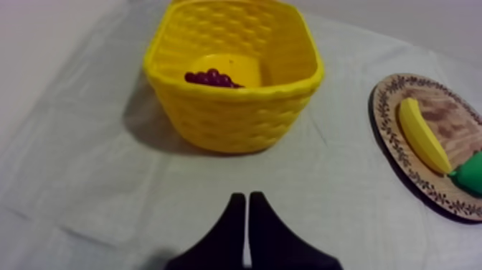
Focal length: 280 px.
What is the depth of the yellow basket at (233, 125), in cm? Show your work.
Real size ≈ 17.3 cm
Opposite edges: (146, 76), (323, 76)
Size in the image = 323 - 146 = 177 px
Distance from the camera = focal length · real size / size in the image = 280 · 17.3 / 177 = 27.4 cm
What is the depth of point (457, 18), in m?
0.506
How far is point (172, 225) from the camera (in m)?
0.267
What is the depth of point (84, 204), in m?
0.271
